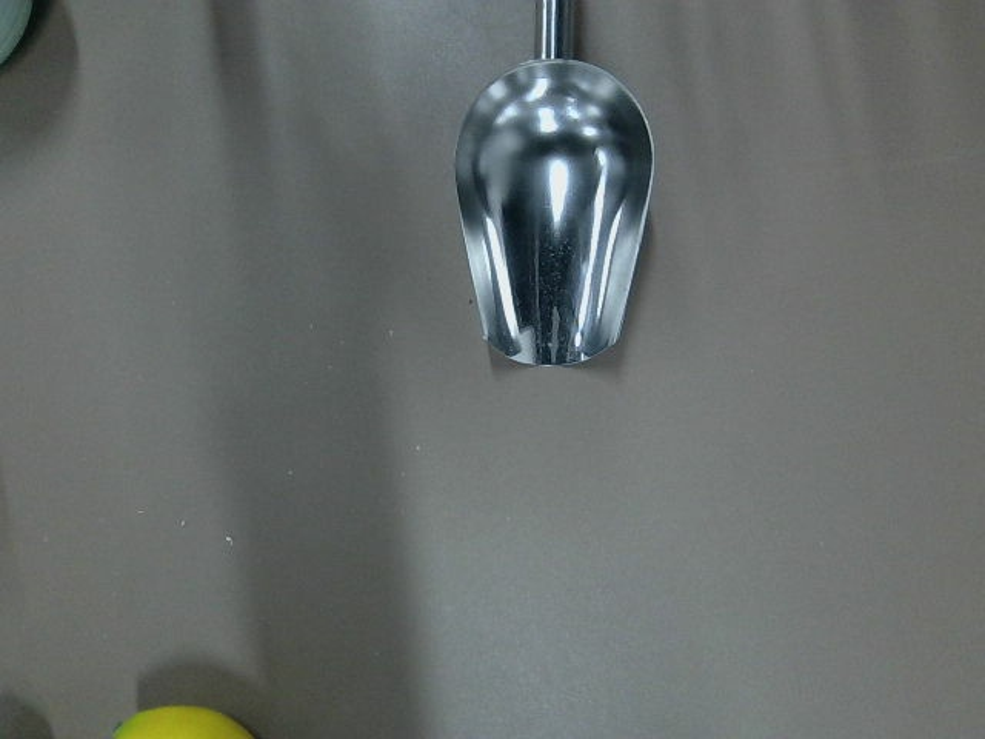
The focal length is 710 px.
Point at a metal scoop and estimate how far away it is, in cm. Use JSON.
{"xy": [554, 216], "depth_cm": 35.2}
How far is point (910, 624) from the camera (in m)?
0.372
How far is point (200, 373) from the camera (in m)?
0.388
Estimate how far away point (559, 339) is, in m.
0.363
